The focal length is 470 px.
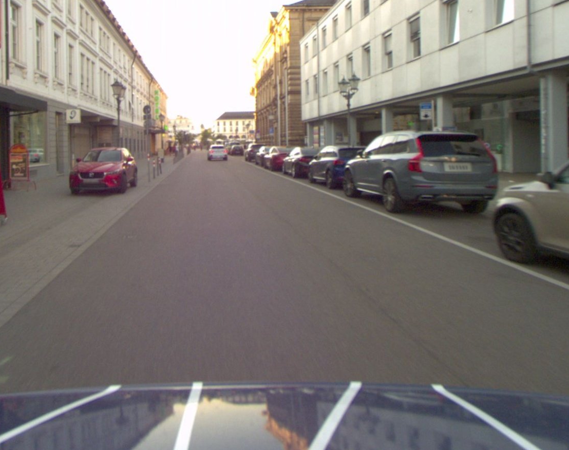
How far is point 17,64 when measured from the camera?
616 inches

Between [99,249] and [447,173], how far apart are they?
21.0 feet

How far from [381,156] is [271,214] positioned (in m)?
3.08

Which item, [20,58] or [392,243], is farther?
[20,58]

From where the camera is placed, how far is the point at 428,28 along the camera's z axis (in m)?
21.0

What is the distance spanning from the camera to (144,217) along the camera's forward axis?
10380 mm

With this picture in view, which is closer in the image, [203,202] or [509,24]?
[203,202]

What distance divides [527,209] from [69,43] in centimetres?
2362

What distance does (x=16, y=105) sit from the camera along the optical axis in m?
12.5

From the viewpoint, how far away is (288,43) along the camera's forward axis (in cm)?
5270

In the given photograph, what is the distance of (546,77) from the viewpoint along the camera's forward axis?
1531 cm

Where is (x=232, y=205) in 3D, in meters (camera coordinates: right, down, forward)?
(-1.43, -0.53, 12.48)

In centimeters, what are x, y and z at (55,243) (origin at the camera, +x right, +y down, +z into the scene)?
(-401, 36, 774)

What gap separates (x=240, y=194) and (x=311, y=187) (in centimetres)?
380

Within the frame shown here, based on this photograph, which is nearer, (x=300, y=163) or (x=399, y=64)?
(x=300, y=163)

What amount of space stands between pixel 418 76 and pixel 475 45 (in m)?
4.59

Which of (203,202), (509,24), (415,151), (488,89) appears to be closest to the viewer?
(415,151)

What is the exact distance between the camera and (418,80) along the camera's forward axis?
22.4m

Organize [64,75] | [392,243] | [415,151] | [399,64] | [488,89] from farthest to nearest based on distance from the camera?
1. [399,64]
2. [64,75]
3. [488,89]
4. [415,151]
5. [392,243]

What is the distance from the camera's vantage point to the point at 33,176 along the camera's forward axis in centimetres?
1801

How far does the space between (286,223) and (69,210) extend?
594cm

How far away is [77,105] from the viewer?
24.2 metres

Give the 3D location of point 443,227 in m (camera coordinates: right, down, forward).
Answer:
(2.95, -0.02, 9.81)
